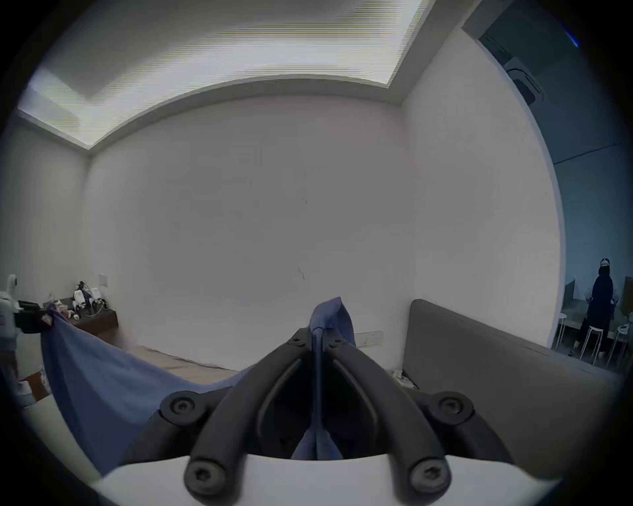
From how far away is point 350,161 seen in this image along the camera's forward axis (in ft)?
3.295

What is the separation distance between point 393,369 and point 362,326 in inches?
15.85

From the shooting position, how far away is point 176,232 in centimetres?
95.5

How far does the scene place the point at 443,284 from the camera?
0.787 metres

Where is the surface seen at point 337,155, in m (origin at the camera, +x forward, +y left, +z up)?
(1.001, -0.124, 0.572)

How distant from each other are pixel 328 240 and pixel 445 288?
0.658 meters

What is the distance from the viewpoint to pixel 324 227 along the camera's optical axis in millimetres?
1000

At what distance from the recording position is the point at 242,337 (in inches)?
38.46

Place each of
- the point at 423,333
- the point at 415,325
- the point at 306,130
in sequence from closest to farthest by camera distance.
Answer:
the point at 423,333 < the point at 415,325 < the point at 306,130

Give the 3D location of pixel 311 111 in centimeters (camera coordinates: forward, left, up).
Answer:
(99.0, 3.3, 92.0)

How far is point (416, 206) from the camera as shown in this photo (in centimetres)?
103.3

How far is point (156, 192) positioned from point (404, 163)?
5.481 ft

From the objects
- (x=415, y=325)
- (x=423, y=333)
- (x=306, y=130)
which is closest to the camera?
(x=423, y=333)

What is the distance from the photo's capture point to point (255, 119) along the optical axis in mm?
974

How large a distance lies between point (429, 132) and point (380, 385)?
1215mm

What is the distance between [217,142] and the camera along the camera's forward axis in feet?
3.159

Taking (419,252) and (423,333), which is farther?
(419,252)

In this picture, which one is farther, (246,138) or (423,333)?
(246,138)

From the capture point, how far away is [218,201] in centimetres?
97.0

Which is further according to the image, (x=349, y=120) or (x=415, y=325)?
(x=349, y=120)

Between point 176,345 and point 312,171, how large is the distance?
4.721 ft

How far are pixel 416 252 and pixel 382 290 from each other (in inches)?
12.35

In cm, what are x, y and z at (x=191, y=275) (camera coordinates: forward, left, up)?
(96.1, 75.0, -13.2)
